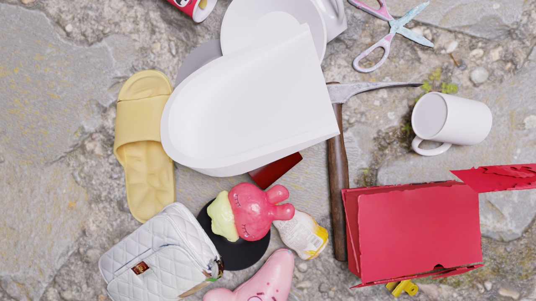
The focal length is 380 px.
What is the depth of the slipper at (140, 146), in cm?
63.7
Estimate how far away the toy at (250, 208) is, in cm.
59.0
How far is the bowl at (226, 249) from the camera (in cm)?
64.2
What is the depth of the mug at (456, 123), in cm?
61.2
